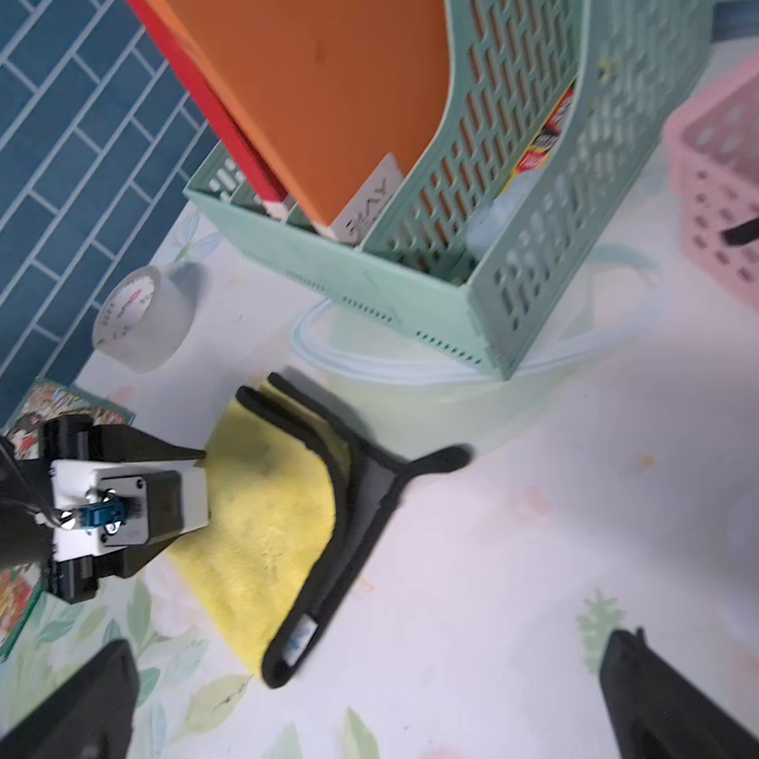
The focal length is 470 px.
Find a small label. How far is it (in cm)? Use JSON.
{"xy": [352, 225], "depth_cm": 30.0}
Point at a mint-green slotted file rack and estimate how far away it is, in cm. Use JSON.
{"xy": [552, 15], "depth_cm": 31.5}
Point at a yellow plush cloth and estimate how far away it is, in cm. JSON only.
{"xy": [245, 563], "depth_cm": 32.7}
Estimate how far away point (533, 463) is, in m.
0.274
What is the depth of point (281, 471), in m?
0.342
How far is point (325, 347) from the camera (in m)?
0.394
